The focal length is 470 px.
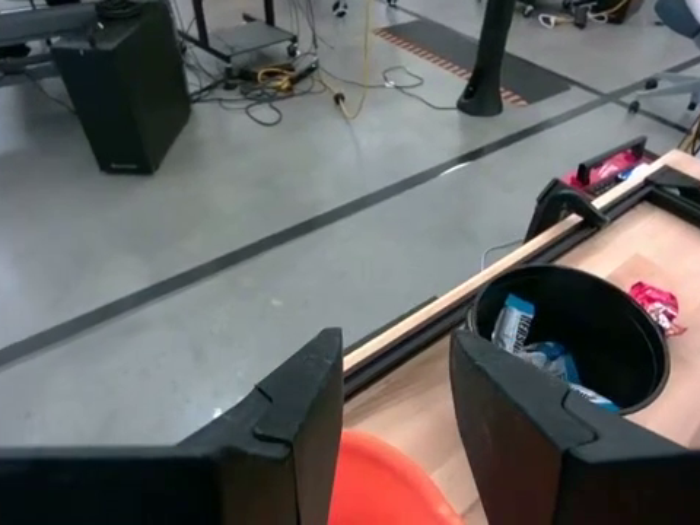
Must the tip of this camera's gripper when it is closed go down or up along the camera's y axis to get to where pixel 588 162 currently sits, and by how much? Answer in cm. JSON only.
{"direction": "up", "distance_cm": 33.6}

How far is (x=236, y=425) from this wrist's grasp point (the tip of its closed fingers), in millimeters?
53

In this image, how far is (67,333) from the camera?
1.524 m

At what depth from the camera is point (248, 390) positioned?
136.9cm

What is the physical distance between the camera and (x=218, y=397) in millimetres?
1350

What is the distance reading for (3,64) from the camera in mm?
2353

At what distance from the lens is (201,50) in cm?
301.0

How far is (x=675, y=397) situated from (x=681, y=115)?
9.522 feet

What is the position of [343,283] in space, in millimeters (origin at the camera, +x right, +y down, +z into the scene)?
(-22, 76, 1685)

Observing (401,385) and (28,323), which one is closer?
(401,385)

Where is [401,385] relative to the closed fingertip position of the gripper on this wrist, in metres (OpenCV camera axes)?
(0.039, 0.099, 0.344)

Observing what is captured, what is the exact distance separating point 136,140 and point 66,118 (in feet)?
2.712

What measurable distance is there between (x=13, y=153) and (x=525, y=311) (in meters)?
2.628

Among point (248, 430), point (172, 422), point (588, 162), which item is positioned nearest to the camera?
point (248, 430)

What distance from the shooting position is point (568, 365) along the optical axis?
1.455 feet

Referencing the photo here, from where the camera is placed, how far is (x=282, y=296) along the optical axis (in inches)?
64.48

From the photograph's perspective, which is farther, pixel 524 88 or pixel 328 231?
pixel 524 88

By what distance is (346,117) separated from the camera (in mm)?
2573

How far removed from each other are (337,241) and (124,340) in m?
0.824

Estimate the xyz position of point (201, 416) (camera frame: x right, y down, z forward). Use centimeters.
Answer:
(-41.0, 42.7, 130.8)

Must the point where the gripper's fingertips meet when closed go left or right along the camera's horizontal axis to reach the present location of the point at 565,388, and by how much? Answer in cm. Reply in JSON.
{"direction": "right", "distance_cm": 2.3}

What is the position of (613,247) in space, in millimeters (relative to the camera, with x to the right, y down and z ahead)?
(338, -20, 599)

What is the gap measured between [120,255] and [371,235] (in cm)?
95.8

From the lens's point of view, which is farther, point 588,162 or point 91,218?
point 91,218

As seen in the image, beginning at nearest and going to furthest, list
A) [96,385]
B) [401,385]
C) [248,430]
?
[248,430]
[401,385]
[96,385]

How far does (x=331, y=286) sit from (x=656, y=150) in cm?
190.8

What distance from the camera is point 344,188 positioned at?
6.908 feet
